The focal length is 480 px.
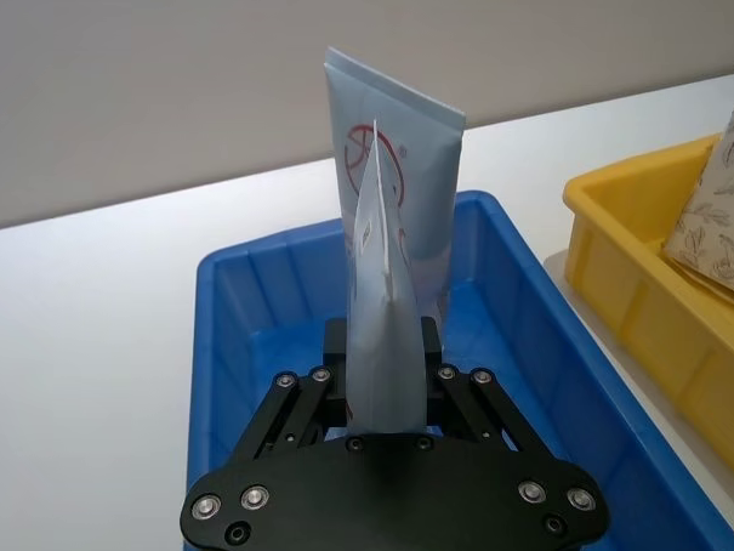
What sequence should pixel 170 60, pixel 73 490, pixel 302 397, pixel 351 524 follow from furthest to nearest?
pixel 170 60 → pixel 73 490 → pixel 302 397 → pixel 351 524

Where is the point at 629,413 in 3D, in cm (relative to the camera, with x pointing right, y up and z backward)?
(10.3, -5.4, -18.7)

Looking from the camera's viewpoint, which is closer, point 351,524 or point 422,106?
point 351,524

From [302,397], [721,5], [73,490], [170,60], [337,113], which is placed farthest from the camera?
[721,5]

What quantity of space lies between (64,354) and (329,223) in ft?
0.684

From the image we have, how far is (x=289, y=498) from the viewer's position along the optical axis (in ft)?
0.353

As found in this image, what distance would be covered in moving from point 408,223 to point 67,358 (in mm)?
276

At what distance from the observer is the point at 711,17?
0.467 m

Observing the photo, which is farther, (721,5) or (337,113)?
(721,5)

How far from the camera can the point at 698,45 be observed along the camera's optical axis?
0.487 meters

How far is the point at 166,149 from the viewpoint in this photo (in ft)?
1.346

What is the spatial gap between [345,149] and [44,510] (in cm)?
25.8

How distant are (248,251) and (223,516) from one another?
217 millimetres

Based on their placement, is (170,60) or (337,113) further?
(170,60)

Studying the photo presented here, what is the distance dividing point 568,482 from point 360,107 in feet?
0.477

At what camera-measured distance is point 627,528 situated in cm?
20.3

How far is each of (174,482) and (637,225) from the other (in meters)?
0.334

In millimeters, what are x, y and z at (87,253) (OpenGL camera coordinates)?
(-233, 19, -394)

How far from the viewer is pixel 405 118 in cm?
16.8

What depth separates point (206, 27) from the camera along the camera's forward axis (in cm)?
35.1

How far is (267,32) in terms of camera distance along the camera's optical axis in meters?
0.366

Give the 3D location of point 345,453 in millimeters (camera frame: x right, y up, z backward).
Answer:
(-5, -45, -119)

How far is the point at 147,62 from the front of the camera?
0.357 meters
